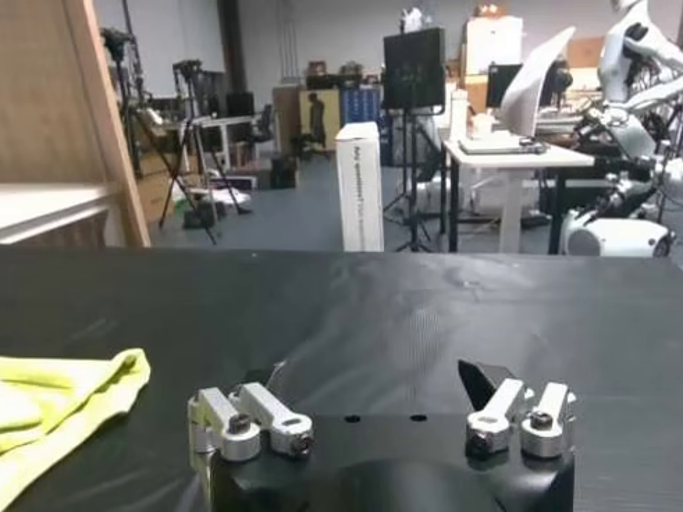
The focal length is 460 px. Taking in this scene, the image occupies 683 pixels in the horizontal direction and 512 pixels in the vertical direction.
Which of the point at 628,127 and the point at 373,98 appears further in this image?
the point at 373,98

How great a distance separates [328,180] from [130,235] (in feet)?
14.07

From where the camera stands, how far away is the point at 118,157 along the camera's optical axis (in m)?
1.20

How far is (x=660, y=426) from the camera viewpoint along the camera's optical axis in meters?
0.28

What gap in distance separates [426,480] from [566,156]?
1.37 metres

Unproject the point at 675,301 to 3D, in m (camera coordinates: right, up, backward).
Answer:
(0.327, -0.044, -0.437)

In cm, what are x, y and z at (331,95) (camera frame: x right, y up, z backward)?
(-14.3, 240.9, -691.6)

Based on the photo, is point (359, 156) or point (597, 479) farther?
point (359, 156)

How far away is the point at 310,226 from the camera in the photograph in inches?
145.29

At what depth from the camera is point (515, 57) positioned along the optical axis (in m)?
6.64

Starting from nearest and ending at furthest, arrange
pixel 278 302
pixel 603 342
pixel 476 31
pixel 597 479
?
1. pixel 597 479
2. pixel 603 342
3. pixel 278 302
4. pixel 476 31

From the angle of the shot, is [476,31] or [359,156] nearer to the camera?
[359,156]

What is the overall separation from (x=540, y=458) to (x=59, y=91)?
180.2 cm

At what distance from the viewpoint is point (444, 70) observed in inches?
79.75

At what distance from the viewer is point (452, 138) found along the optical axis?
180.1 centimetres

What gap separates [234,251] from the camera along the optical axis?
0.65 metres

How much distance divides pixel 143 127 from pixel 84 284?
9.951 ft

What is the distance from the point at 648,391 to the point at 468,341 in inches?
5.28

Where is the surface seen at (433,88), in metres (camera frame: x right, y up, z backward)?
(0.414, 0.754, -2.063)

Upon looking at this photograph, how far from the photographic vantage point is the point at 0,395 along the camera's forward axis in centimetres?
30.9

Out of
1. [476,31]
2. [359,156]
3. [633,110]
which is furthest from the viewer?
[476,31]

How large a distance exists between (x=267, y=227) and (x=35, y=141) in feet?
7.30

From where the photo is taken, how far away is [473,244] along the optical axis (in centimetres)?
299.1
